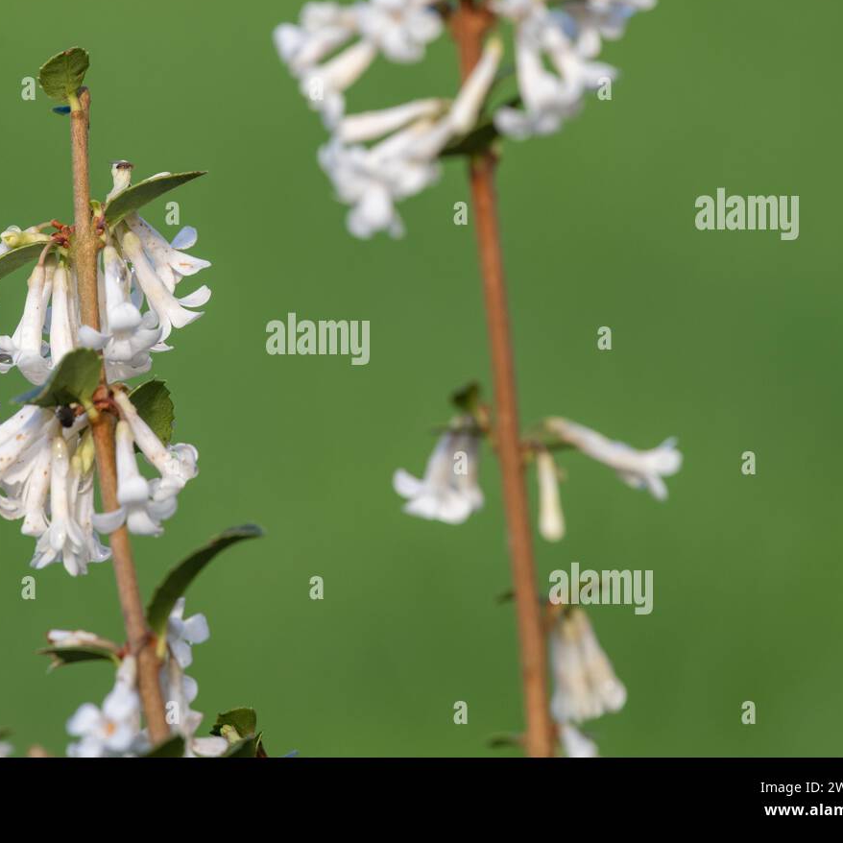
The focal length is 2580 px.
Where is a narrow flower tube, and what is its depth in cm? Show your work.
Location: (624, 456)
Edge pixels: (546, 424), (671, 474)
Apparent size = sqrt((671 - 546)^2 + (474 - 424)^2) = 135 px
Real size ≈ 1.6 cm
Distance from the camera = focal length * real size / apparent size = 2580 * 1.6 / 135 = 30.6 cm
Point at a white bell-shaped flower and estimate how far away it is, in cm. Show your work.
Location: (68, 517)
Edge pixels: (63, 436), (72, 575)
Apparent size = sqrt((72 - 63)^2 + (575 - 436)^2) = 139 px
Real size ≈ 1.9 cm
Distance from the camera = focal length * real size / apparent size = 2580 * 1.9 / 139 = 35.3 cm
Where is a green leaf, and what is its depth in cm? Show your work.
Location: (191, 572)
Edge pixels: (148, 617), (255, 524)
Apparent size = sqrt((255 - 148)^2 + (617 - 524)^2) = 142 px
Real size ≈ 1.8 cm
Distance from the camera = focal length * real size / apparent size = 2580 * 1.8 / 142 = 32.7 cm
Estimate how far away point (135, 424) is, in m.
0.350
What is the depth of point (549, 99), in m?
0.285
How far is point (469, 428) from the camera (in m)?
0.298
